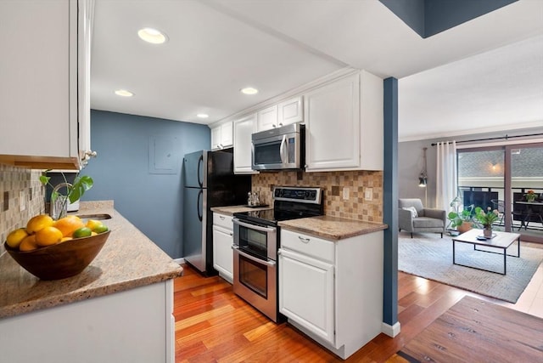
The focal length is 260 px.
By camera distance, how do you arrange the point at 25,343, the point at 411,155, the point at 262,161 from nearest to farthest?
the point at 25,343 < the point at 262,161 < the point at 411,155

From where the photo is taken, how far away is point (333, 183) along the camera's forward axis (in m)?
2.60

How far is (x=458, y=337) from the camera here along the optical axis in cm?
202

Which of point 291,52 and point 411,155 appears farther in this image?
point 411,155

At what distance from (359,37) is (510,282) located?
3546 millimetres

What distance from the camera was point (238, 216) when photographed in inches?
107

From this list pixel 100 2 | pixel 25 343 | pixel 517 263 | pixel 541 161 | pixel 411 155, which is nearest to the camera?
pixel 25 343

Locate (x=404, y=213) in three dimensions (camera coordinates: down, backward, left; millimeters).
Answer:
(684, -5484, -2816)

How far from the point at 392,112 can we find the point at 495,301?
2301 mm

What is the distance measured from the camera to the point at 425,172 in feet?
21.6

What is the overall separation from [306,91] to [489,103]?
10.4ft

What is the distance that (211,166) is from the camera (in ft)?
11.1

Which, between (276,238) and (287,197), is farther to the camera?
(287,197)

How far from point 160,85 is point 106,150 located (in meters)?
1.52

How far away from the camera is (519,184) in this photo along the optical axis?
5359 mm

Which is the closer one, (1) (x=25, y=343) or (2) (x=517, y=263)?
(1) (x=25, y=343)

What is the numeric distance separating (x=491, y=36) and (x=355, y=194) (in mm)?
1398

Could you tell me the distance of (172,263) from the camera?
3.59 ft

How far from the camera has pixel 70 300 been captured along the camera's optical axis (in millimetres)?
800

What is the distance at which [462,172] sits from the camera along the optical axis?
243 inches

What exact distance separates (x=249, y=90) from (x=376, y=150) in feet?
4.46

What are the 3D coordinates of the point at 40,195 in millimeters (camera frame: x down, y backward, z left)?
(124, -2221, 1985)

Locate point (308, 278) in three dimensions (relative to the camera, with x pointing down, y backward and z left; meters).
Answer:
(0.74, -1.98, -0.28)
